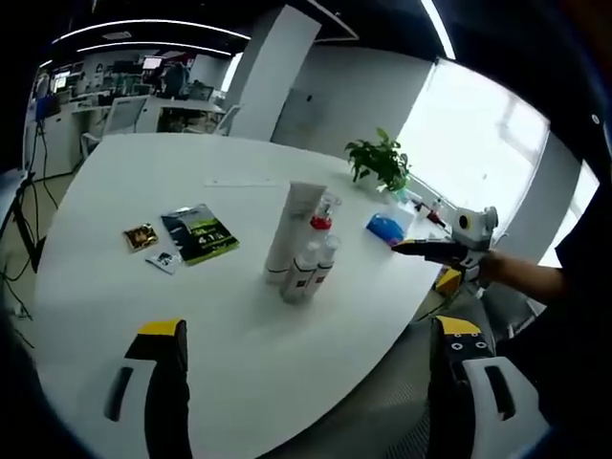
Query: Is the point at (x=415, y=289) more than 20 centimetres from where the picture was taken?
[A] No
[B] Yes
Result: B
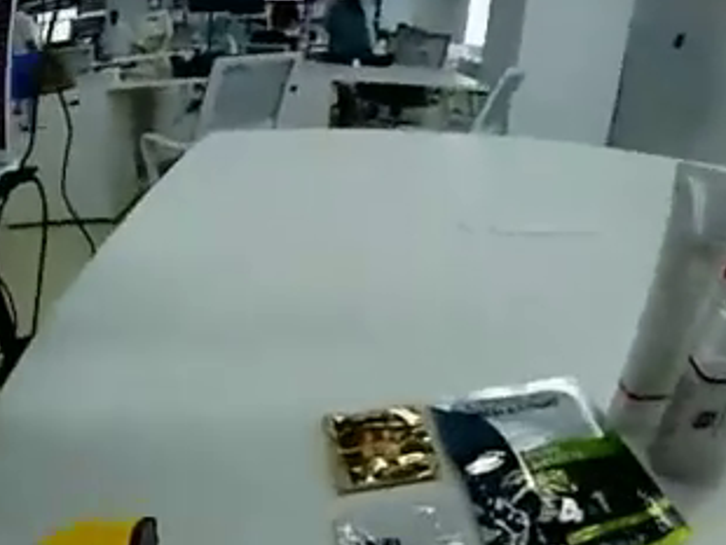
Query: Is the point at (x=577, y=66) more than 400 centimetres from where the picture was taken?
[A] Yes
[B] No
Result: B
